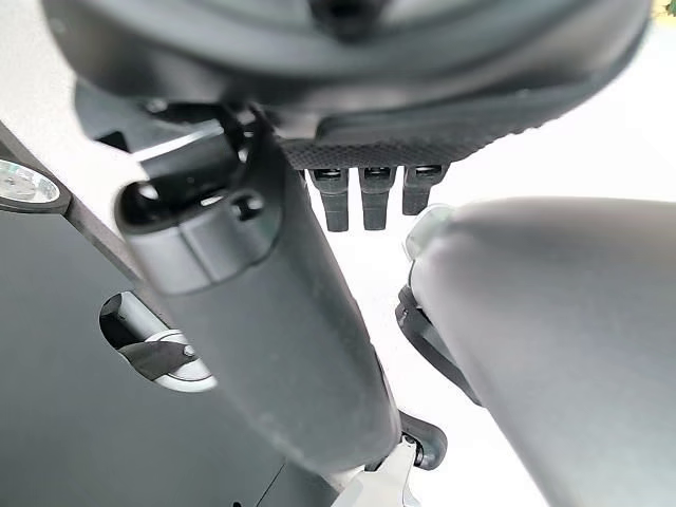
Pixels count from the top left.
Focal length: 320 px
**For this image, is the point at (574,288) less than 170 mm away from the camera? Yes or no?**
Yes.

**Next: the point at (378,151) or the point at (506,47), which is closer to the camera?**
The point at (506,47) is closer.

**Tell me the distance from the camera to the point at (500,52).**
That's 48 mm.

**Report the point-to-point distance between the point at (500,52) and the point at (574,288).**
Looks like 50 mm.

**Tell me how far into the scene the point at (148,207) sits, measured from the camera.**
Around 61 mm.

